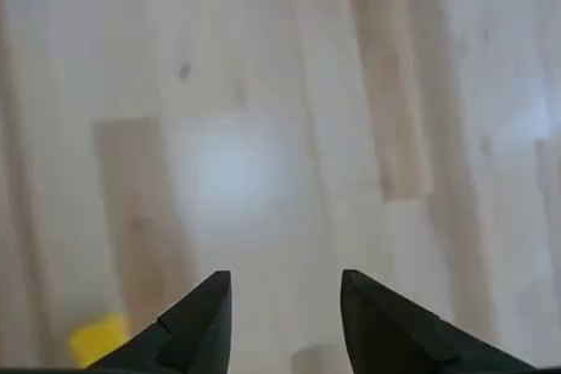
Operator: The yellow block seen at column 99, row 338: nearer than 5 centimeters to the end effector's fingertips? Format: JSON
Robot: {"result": false}
